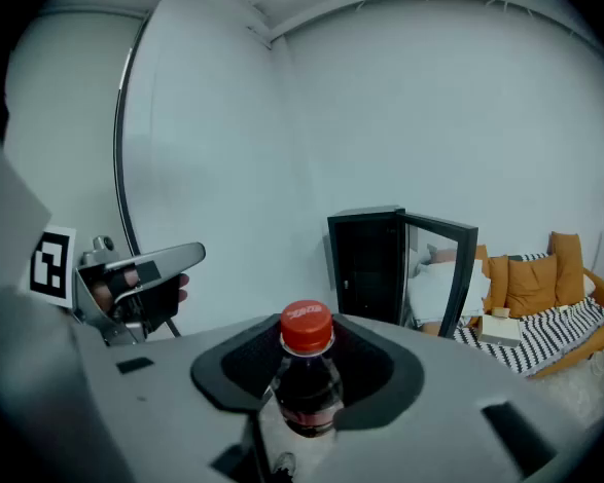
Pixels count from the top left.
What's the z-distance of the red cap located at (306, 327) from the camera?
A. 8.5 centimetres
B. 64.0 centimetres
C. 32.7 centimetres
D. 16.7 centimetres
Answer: A
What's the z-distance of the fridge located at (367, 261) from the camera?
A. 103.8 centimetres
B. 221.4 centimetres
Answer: A
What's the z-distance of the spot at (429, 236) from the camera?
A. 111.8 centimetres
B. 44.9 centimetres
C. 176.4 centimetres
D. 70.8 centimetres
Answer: B
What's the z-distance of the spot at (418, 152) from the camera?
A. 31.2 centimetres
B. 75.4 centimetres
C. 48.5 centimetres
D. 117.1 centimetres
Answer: B
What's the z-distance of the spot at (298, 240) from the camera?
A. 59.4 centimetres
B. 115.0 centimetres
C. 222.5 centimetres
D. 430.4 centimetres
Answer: B
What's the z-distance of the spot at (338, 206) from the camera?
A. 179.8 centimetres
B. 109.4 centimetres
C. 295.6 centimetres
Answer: B
